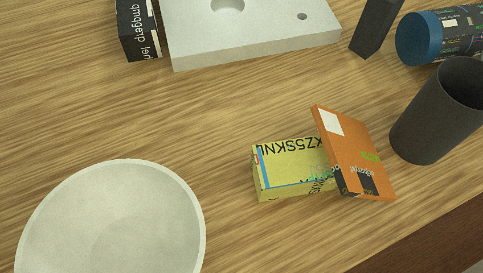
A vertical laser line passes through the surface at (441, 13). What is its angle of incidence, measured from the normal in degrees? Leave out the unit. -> 8
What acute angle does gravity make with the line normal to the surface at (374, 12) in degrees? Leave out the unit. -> 90
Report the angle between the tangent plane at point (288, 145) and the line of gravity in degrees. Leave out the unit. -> 90
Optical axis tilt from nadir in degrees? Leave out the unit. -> 30
